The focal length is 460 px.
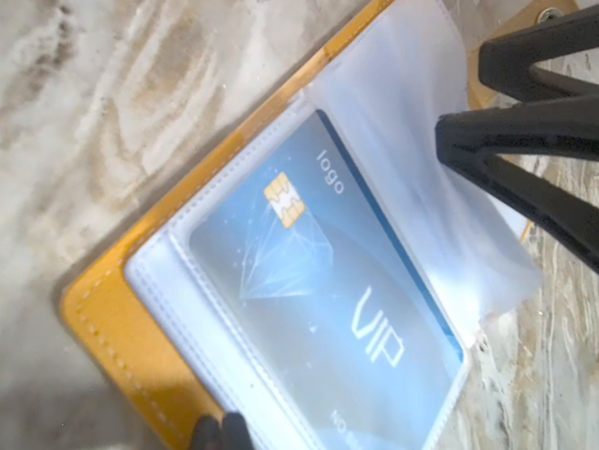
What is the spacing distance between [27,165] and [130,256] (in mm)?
27

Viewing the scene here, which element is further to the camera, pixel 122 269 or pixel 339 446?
pixel 339 446

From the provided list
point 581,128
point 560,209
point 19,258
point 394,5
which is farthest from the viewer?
point 394,5

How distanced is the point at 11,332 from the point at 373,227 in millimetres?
93

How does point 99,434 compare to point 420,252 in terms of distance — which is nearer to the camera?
point 99,434

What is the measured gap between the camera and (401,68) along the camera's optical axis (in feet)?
0.509

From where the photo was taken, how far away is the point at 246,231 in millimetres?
105

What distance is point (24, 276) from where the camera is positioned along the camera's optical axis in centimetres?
8.0

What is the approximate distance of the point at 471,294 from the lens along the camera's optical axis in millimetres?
166

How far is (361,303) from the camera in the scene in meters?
0.127

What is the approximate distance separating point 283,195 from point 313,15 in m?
0.062

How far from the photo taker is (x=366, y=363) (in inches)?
4.96

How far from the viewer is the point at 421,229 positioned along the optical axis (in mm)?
150

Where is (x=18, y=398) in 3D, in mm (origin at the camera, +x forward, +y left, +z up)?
(79, 52, -30)

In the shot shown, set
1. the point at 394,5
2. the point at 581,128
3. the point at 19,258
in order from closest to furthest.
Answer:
the point at 19,258 < the point at 581,128 < the point at 394,5

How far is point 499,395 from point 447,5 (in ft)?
0.462

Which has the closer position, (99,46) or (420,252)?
(99,46)

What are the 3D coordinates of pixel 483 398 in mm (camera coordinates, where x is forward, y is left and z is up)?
(177, -61, -54)

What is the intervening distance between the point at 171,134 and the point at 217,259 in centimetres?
3.0

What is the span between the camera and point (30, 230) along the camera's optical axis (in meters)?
0.082

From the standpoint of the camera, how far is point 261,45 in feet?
0.415

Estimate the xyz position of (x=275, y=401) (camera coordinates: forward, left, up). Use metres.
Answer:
(0.107, 0.007, -0.037)

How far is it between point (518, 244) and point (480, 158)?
0.054 m
